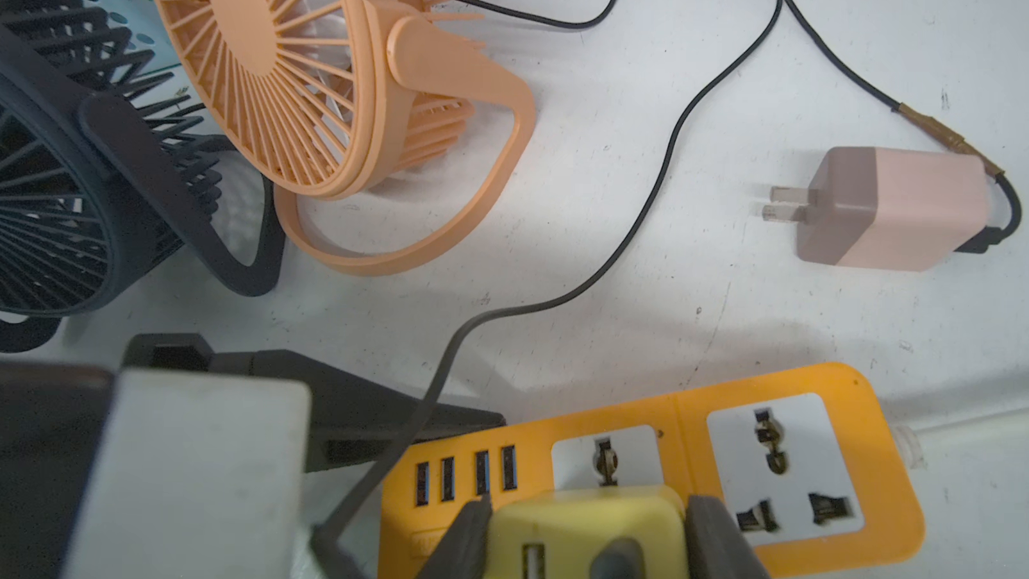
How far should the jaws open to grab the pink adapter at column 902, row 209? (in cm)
4.2
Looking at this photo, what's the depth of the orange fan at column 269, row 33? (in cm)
15.3
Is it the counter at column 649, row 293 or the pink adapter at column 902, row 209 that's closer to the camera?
pink adapter
